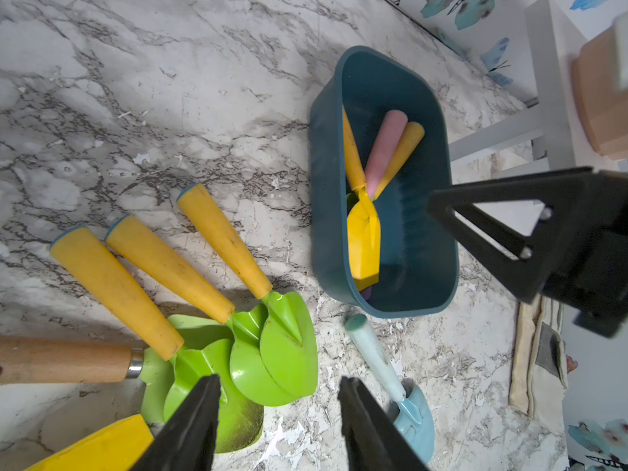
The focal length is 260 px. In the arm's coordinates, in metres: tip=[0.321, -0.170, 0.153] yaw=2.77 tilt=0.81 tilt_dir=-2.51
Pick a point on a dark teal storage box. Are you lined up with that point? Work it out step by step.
Dark teal storage box: pixel (373, 85)
Going straight down, the gripper lands at: (200, 340)
Offset right in the image: about 0.174 m
Offset up in the image: about 0.248 m
Image right, in the arm's axes = (cos(yaw), sin(yaw)) = (cos(2.77), sin(2.77)) = (-0.932, 0.363)
Image up, in the arm's axes = (-sin(yaw), cos(yaw)) = (-0.363, -0.932)
Move = offset right * image right + offset up * image up = 0.174 * (-0.932, 0.363) + 0.248 * (-0.363, -0.932) = (-0.252, -0.168) m
New position = tip + move = (0.321, -0.170) + (-0.252, -0.168) = (0.069, -0.338) m
Length of the move = sqrt((-0.252)^2 + (-0.168)^2) = 0.303 m
Lined up (within 0.02 m)? 0.303 >= 0.02, so no
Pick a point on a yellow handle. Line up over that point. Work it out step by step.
Yellow handle: pixel (198, 205)
Going straight down, the gripper lands at: (200, 340)
Offset right in the image: about -0.008 m
Offset up in the image: about 0.096 m
Image right, in the arm's axes = (cos(yaw), sin(yaw)) = (cos(2.77), sin(2.77)) = (-0.932, 0.363)
Image up, in the arm's axes = (-sin(yaw), cos(yaw)) = (-0.363, -0.932)
Move = offset right * image right + offset up * image up = -0.008 * (-0.932, 0.363) + 0.096 * (-0.363, -0.932) = (-0.027, -0.092) m
New position = tip + move = (0.321, -0.170) + (-0.027, -0.092) = (0.294, -0.262) m
Length of the move = sqrt((-0.027)^2 + (-0.092)^2) = 0.096 m
Lined up before the move (within 0.02 m)? 0.096 >= 0.02, so no
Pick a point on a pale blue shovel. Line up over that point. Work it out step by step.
Pale blue shovel: pixel (415, 424)
Going straight down, the gripper lands at: (200, 340)
Offset right in the image: about 0.250 m
Offset up in the image: about -0.108 m
Image right, in the arm's axes = (cos(yaw), sin(yaw)) = (cos(2.77), sin(2.77)) = (-0.932, 0.363)
Image up, in the arm's axes = (-sin(yaw), cos(yaw)) = (-0.363, -0.932)
Move = offset right * image right + offset up * image up = 0.250 * (-0.932, 0.363) + (-0.108) * (-0.363, -0.932) = (-0.194, 0.191) m
New position = tip + move = (0.321, -0.170) + (-0.194, 0.191) = (0.127, 0.021) m
Length of the move = sqrt((-0.194)^2 + 0.191^2) = 0.272 m
Lined up before the move (within 0.02 m)? 0.272 >= 0.02, so no
